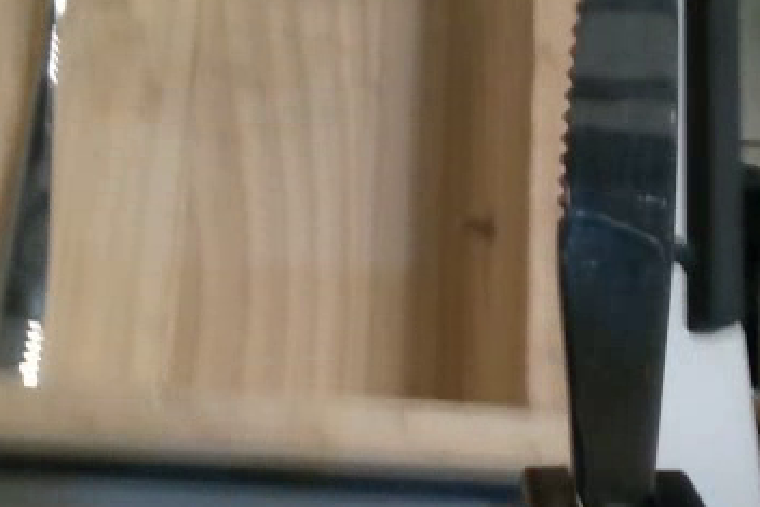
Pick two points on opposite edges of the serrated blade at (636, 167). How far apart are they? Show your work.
Real size ≈ 1.4 cm
Opposite edges: (566, 163), (676, 170)
Size in the image = √((676 − 566)² + (170 − 163)²) = 110 px
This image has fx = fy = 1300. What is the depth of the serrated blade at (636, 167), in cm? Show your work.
Depth = focal length × real size / size in the image = 1300 × 1.4 / 110 = 16.5 cm
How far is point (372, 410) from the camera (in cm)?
39.3
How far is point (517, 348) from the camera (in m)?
0.414
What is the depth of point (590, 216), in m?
0.174
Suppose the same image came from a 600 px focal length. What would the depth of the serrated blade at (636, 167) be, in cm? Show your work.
Depth = focal length × real size / size in the image = 600 × 1.4 / 110 = 7.6 cm
